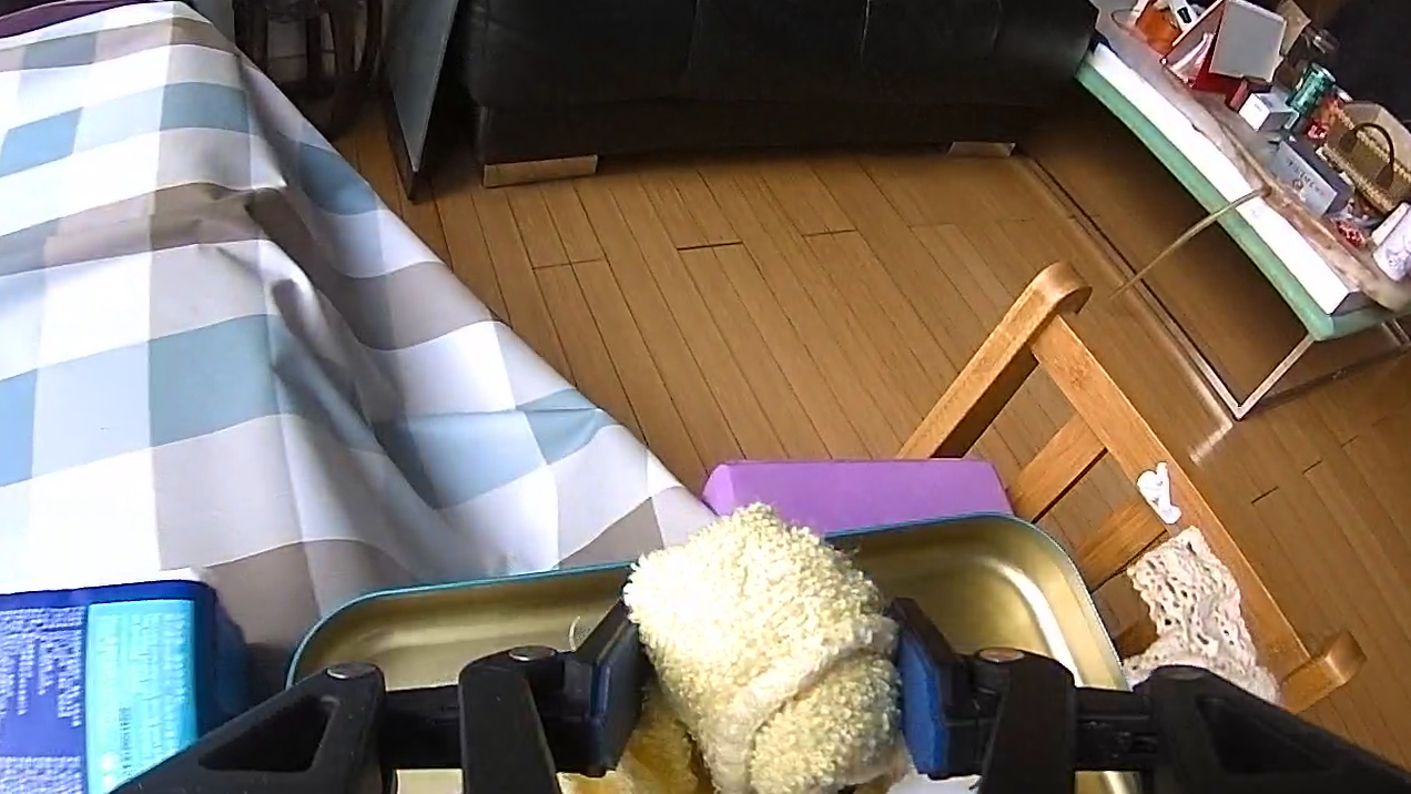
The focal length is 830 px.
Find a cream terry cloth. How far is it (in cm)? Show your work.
Location: (769, 639)
Opposite edges: (676, 711), (880, 609)
Size in pixels = √((880 − 676)² + (711 − 609)²) = 228 px
True size ≈ 3.6 cm
Depth = focal length × true size ÷ size in pixels = 830 × 3.6 ÷ 228 = 13.1 cm
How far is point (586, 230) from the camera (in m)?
1.005
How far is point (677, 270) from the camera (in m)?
1.005
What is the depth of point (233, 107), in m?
0.426
